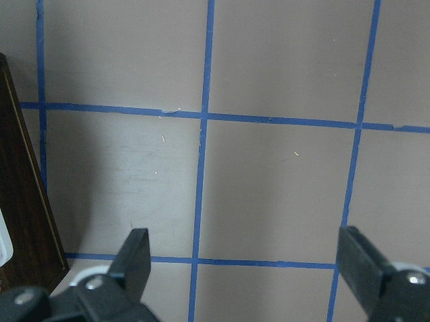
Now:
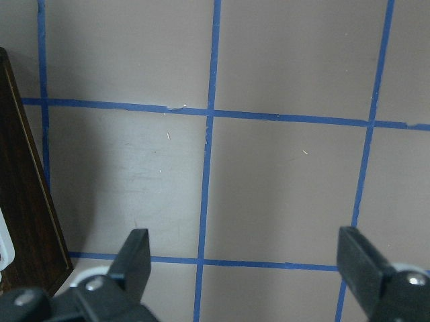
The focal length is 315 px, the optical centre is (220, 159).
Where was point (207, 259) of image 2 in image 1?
[202, 259]
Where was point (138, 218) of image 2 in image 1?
[134, 218]
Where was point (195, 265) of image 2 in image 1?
[189, 264]
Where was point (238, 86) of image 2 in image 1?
[231, 90]
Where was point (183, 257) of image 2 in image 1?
[178, 257]
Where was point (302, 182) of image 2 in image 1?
[294, 182]
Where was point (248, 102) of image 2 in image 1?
[241, 105]
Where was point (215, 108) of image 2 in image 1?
[209, 111]
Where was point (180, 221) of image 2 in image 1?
[175, 221]
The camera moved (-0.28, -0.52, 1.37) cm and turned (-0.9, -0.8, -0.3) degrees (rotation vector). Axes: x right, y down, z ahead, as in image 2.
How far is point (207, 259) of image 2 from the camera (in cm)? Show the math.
Match in image 1: (202, 259)
Lens distortion: small
Without the rotation = (202, 259) rotated by (0.9, 0.8, 0.3) degrees = (206, 253)
Parallax in y = 253 − 259 = -6 px, too small to triangulate
Depth ≈ 50.2 cm
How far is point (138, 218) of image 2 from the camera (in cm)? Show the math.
Match in image 1: (134, 218)
Lens distortion: small
Without the rotation = (134, 218) rotated by (0.9, 0.8, 0.3) degrees = (139, 212)
Parallax in y = 212 − 218 = -6 px, too small to triangulate
Depth ≈ 48.5 cm
